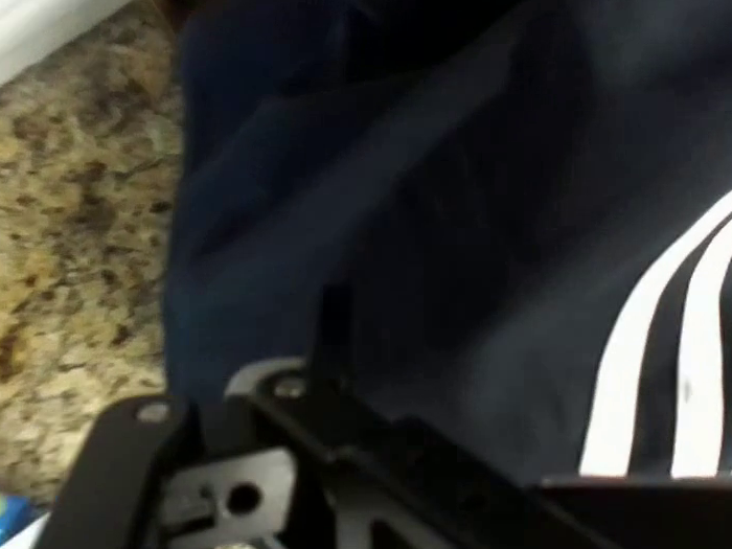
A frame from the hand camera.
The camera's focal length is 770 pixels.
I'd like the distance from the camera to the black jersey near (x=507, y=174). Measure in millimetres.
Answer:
163 mm
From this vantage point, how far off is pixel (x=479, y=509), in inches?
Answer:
3.3 in
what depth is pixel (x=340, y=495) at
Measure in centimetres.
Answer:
9.7 cm
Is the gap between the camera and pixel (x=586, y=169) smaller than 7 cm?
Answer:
No
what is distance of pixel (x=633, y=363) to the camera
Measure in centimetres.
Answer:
16.9 cm
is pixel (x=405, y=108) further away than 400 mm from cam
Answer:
No
